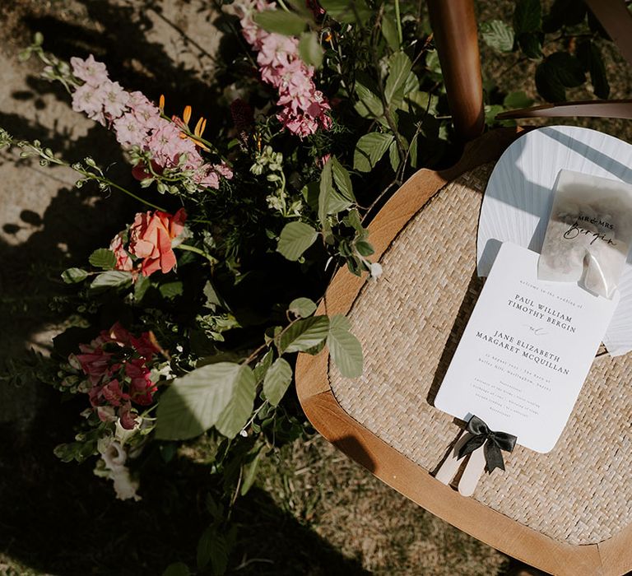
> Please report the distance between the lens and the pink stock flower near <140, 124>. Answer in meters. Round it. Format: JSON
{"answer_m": 0.93}
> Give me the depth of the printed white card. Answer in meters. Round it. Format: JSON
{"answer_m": 0.97}
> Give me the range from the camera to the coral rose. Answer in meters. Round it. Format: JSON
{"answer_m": 1.03}
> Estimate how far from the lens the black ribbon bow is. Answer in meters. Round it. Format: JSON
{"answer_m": 0.97}
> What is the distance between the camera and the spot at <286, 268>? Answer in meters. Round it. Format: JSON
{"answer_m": 1.29}
